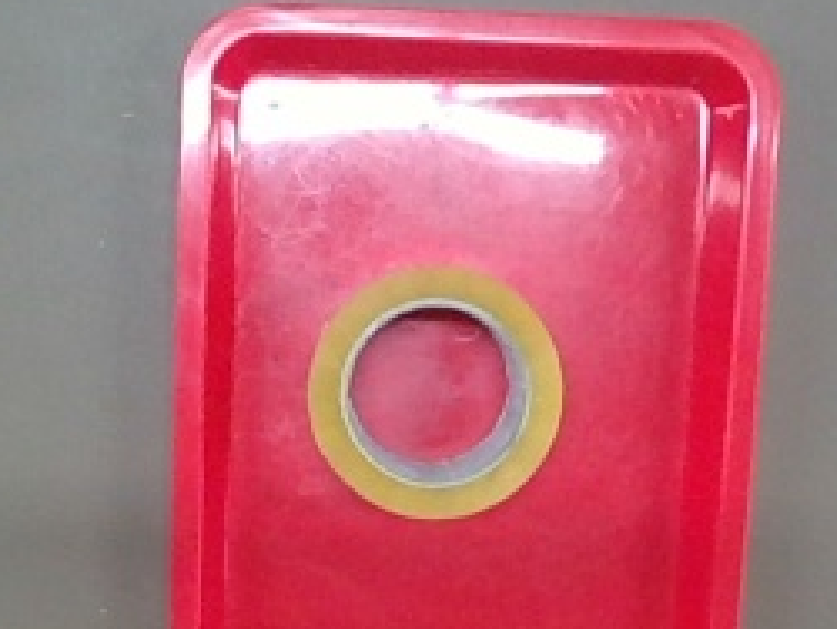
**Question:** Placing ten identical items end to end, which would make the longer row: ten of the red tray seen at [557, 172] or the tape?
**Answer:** the red tray

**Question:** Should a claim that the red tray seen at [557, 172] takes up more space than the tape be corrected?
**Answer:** no

